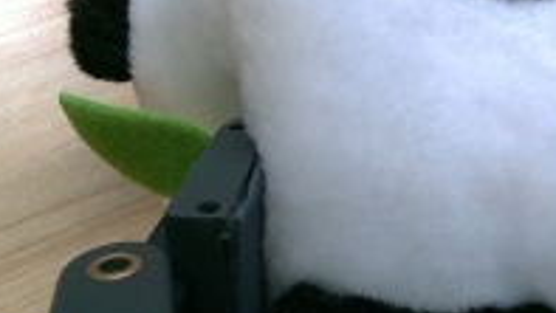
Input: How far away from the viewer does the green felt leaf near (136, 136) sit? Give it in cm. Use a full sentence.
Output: In camera coordinates, the green felt leaf near (136, 136) has a depth of 12.3 cm.
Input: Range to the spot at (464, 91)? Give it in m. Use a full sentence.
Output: From the lens, the spot at (464, 91) is about 0.083 m away.
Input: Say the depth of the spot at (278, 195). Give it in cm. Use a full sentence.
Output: The spot at (278, 195) sits 8.4 cm from the camera.
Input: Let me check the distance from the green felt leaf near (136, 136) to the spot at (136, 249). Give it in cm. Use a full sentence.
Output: Measured in 3D, the distance from the green felt leaf near (136, 136) to the spot at (136, 249) is 5.1 cm.
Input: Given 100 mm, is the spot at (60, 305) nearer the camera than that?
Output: Yes.
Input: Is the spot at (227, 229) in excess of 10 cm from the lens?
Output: No.
